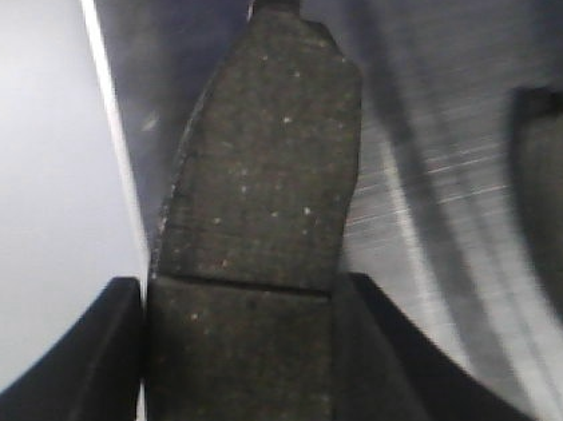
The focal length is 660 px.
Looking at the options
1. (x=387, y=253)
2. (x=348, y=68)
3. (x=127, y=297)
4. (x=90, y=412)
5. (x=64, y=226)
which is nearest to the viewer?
(x=90, y=412)

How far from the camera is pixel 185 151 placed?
122 millimetres

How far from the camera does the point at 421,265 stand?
243 mm

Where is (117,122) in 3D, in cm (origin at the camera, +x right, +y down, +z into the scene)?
(-6.3, -3.4, 24.6)

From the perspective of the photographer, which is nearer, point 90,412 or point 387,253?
point 90,412

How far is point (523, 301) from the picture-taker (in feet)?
0.804

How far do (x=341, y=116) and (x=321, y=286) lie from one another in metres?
0.033

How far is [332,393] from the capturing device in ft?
0.394

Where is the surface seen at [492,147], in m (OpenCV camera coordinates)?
(0.077, -0.023, 0.248)

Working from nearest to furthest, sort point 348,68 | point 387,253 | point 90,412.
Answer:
point 90,412
point 348,68
point 387,253

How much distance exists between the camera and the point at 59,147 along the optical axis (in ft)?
3.181

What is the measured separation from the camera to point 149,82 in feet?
0.794

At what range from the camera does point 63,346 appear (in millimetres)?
93

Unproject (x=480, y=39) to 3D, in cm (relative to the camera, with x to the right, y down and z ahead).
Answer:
(7.5, -6.5, 25.0)

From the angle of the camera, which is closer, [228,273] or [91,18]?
[228,273]

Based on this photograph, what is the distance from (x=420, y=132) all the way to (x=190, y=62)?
0.294ft

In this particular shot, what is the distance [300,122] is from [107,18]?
14.8 cm

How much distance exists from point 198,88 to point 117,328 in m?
0.156

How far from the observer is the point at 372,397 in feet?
0.313

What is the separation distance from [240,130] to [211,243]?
23 millimetres

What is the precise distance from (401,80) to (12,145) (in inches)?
33.19

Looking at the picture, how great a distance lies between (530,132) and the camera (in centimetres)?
24.7
